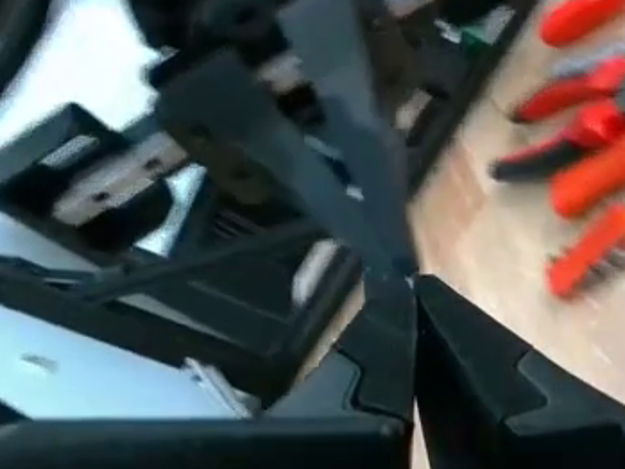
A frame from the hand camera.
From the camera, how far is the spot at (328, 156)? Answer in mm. 161
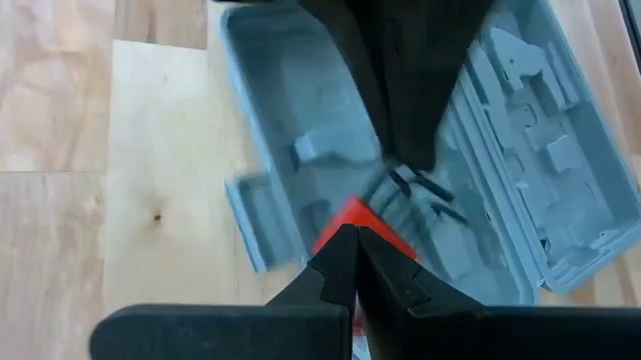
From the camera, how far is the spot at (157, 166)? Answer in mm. 152
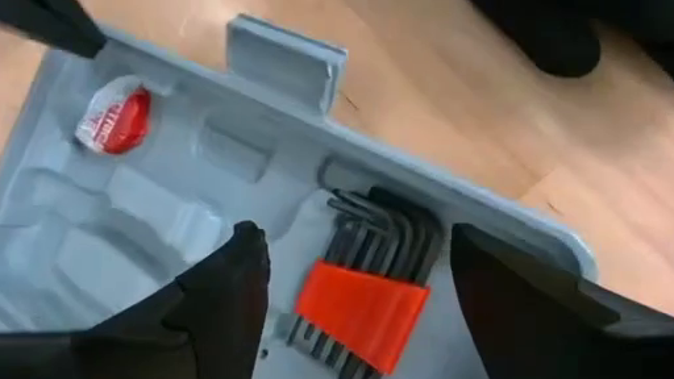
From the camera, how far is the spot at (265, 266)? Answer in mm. 95
